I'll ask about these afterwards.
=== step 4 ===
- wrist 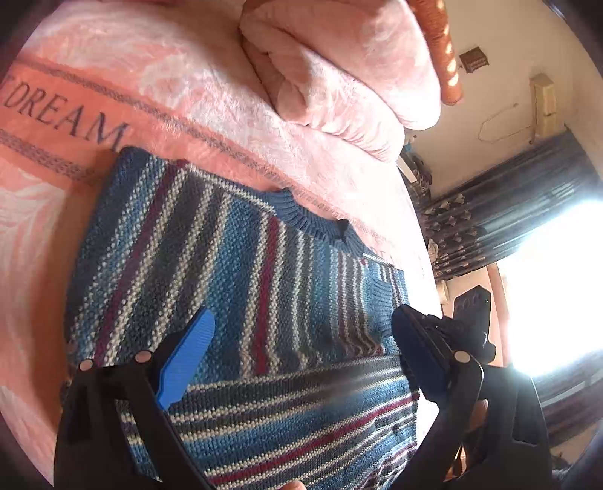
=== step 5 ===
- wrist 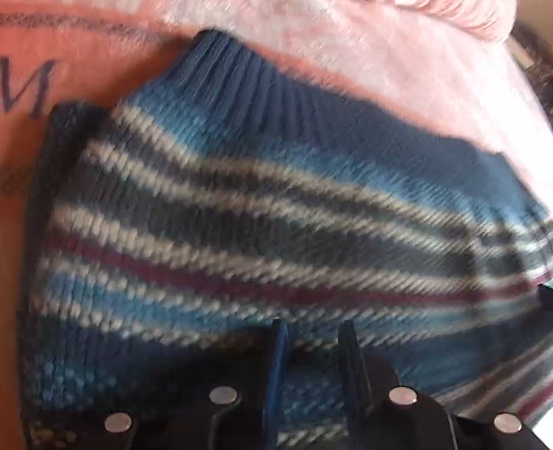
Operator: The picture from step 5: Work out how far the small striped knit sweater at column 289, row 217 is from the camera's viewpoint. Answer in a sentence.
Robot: I'd say 140 millimetres.
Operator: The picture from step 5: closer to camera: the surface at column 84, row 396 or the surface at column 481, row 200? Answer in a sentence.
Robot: That's the surface at column 84, row 396.
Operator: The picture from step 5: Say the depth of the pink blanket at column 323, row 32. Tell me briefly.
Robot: Around 266 millimetres.
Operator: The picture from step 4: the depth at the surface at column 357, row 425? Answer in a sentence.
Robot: That's 225 millimetres.
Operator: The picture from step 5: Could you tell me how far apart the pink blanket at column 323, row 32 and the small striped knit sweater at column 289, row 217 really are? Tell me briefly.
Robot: Roughly 210 millimetres in a straight line.
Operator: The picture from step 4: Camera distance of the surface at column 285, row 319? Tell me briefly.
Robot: 201 millimetres, roughly.
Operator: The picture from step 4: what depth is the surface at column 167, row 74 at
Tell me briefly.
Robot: Estimated at 208 millimetres.
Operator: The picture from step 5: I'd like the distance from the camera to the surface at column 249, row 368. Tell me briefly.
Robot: 88 millimetres or so.
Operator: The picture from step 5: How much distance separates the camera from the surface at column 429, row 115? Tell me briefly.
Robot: 309 millimetres or so.
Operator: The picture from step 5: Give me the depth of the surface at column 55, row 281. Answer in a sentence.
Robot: The depth is 91 millimetres.
